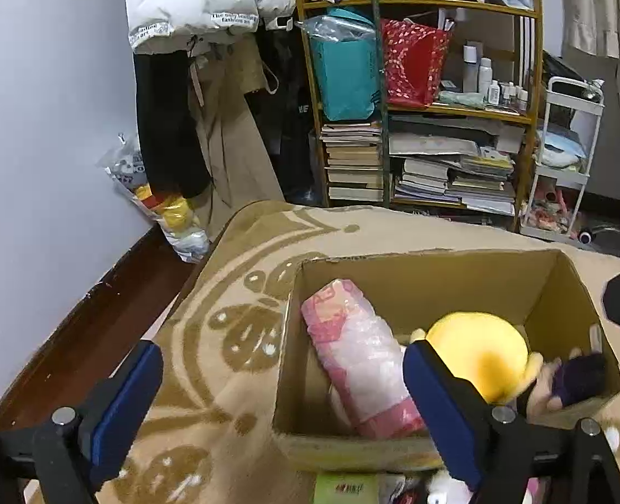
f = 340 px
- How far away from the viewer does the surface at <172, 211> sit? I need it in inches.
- about 40.2 inches
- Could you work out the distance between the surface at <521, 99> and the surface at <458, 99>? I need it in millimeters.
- about 213 millimeters
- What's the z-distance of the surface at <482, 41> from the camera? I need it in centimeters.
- about 87.8 centimeters
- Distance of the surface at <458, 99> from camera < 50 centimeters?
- nope
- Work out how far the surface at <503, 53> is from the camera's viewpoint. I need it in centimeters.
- about 86.9 centimeters
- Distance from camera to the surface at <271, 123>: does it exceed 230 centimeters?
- nope
